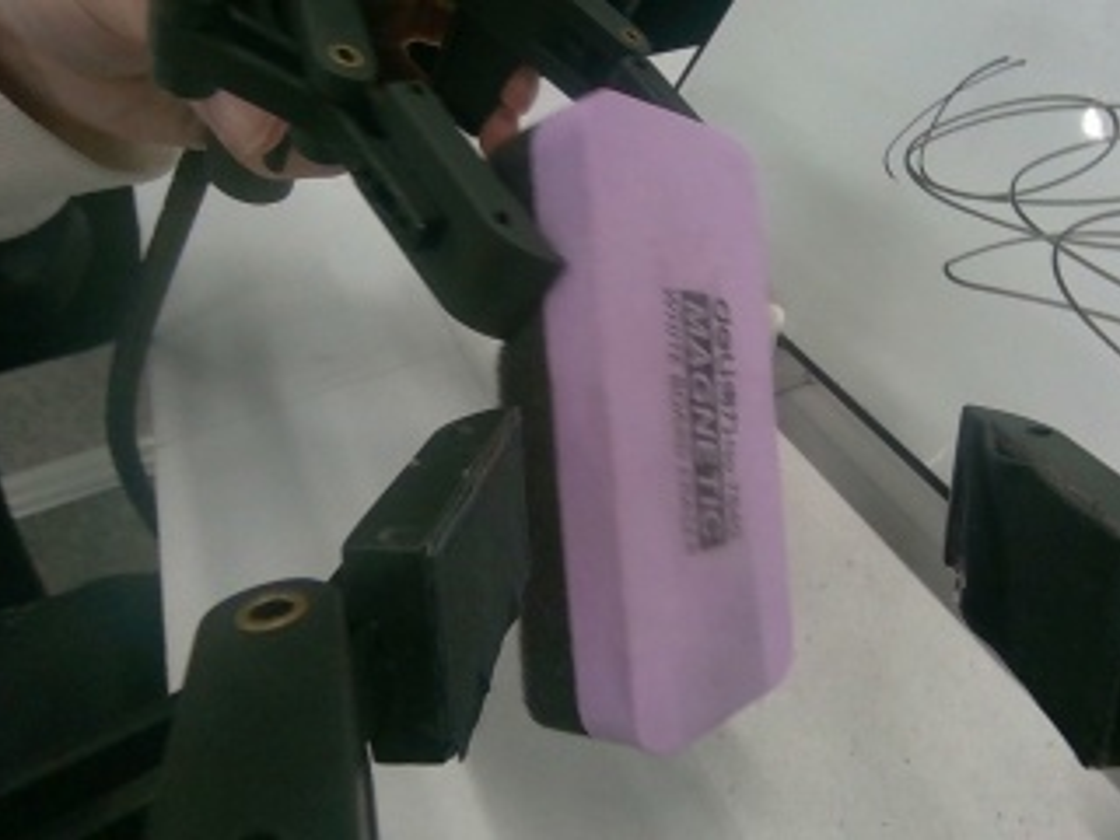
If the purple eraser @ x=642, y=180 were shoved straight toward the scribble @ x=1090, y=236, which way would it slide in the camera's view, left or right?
Right.
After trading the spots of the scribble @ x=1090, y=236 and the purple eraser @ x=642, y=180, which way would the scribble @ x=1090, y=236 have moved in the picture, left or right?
Left.
